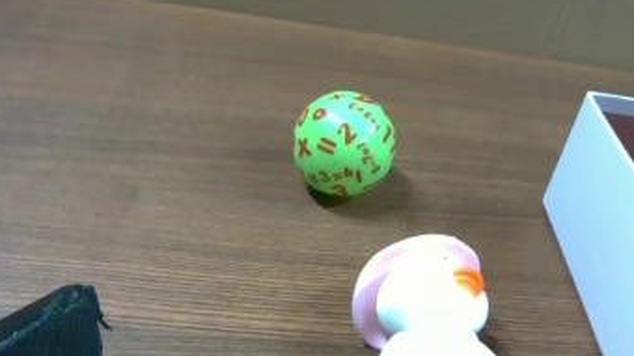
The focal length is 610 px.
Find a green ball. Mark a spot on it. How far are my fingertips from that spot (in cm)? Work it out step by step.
Where the fingertips would meet: at (390, 316), depth ≈ 9.5 cm
Green ball: at (345, 135), depth ≈ 35.2 cm
Ahead = object depth − fingertip depth = 35.2 − 9.5 = 25.7 cm
Right of the fingertips ≈ -2.8 cm
Down from the fingertips ≈ -1.4 cm
Straight-line distance = √(ahead² + right² + down²) = √(25.7² + (-2.8)² + (-1.4)²) = 25.9 cm
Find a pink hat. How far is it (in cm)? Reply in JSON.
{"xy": [433, 243], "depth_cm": 29.6}
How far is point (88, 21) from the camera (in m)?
0.517
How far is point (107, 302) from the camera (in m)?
0.283
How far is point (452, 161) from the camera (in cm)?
44.7
